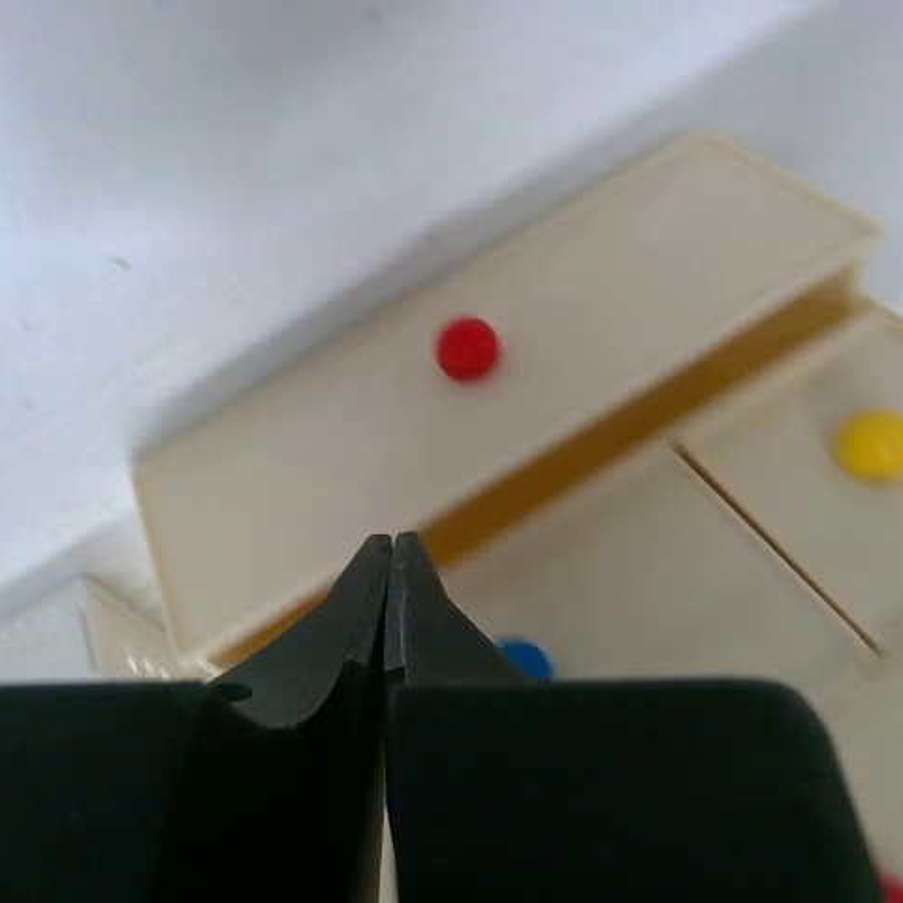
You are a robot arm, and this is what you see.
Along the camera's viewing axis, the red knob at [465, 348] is 8.3 inches out.
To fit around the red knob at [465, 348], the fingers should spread 0.7 inches.
